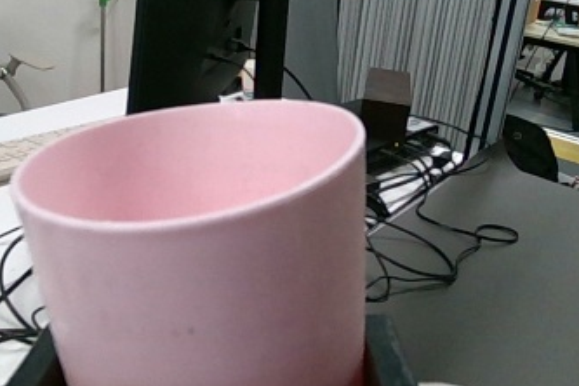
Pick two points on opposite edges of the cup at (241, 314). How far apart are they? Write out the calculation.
Actual size ≈ 5.4 cm
Edge pixels: (49, 314), (364, 314)
Apparent size = 364 − 49 = 315 px
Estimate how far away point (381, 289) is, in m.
0.797
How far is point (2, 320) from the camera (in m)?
0.682
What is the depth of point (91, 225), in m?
0.095
